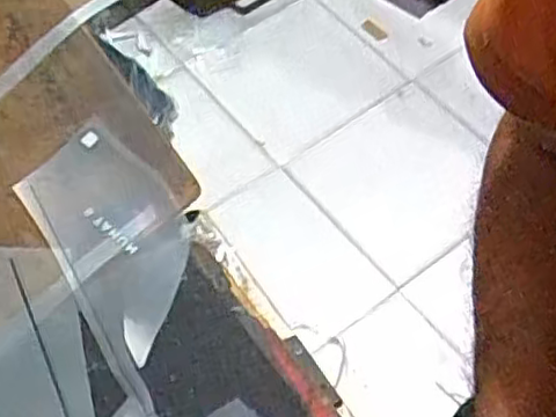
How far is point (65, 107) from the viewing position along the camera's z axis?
32.12 inches

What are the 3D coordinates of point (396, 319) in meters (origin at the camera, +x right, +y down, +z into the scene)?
(0.238, 0.222, 1.516)

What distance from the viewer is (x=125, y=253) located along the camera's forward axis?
0.752m

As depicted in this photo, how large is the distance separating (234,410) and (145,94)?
129.0 centimetres

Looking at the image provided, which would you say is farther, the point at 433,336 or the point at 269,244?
the point at 269,244

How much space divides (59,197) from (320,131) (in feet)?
3.579

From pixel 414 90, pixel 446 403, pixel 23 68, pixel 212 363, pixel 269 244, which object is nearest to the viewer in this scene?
pixel 212 363

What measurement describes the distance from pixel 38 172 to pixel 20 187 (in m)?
0.023

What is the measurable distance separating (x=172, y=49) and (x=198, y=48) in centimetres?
6.7

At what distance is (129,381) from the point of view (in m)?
0.688

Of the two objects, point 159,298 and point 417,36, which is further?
point 417,36

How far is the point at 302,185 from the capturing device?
1.735 metres

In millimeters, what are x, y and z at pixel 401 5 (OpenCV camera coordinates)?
(319, -525, 1969)

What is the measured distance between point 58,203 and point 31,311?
0.110 metres

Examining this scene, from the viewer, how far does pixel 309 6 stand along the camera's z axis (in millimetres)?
2020

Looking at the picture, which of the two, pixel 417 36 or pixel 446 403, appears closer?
pixel 446 403

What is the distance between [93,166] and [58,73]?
4.82 inches

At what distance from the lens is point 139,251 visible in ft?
2.475

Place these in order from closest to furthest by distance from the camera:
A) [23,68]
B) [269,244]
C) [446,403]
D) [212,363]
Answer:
[212,363] < [23,68] < [446,403] < [269,244]

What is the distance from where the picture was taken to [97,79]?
2.777 feet

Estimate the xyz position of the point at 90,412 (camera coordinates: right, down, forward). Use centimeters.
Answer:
(-16.4, 18.0, 67.3)

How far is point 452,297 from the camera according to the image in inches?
59.32

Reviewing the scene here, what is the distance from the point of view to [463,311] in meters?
1.460
